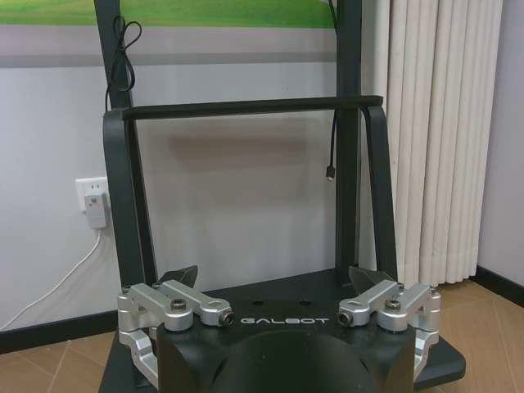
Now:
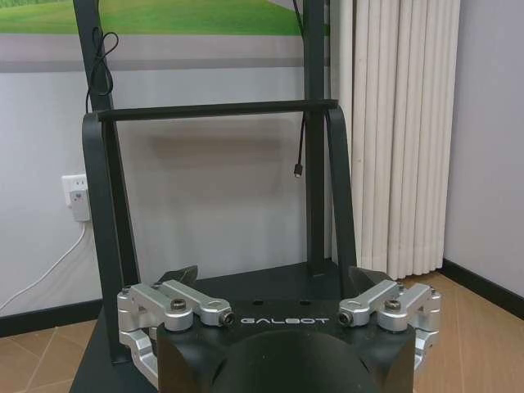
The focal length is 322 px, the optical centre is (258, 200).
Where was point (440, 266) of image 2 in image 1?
[473, 274]
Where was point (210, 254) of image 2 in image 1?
[232, 261]
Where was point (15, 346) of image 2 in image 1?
[25, 362]
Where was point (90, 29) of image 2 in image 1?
[111, 19]
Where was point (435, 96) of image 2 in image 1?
[474, 93]
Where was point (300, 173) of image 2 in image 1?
[332, 175]
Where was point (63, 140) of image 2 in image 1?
[78, 140]
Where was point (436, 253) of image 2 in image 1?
[470, 260]
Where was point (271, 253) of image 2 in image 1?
[295, 260]
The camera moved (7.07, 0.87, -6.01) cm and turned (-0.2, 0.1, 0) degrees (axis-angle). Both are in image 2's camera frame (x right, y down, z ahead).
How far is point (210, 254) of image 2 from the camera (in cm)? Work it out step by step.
Match in image 1: (232, 261)
Lens distortion: small
Corrected for the turn = (232, 261) rotated by (0.2, -0.1, 0) degrees = (231, 260)
Parallax in x = 231 - 210 = 21 px
Pixels from centre = 231 - 258 = -27 px
Depth = (focal length × move right - pixels from centre × move ahead) / parallax = (322 × 7.07 - (-27) × (-6.01)) / 21 = (2276.54 - 162.27) / 21 = 2114.27 / 21 = 100.7 cm
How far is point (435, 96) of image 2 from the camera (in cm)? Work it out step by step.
Match in image 1: (474, 93)
Lens distortion: small
Corrected for the turn = (474, 93) rotated by (0.2, -0.1, 0) degrees = (473, 92)
Parallax in x = 473 - 435 = 38 px
Pixels from centre = 473 - 258 = 215 px
Depth = (focal length × move right - pixels from centre × move ahead) / parallax = (322 × 7.07 - 215 × (-6.01)) / 38 = (2276.54 - (-1292.15)) / 38 = 3568.69 / 38 = 93.9 cm
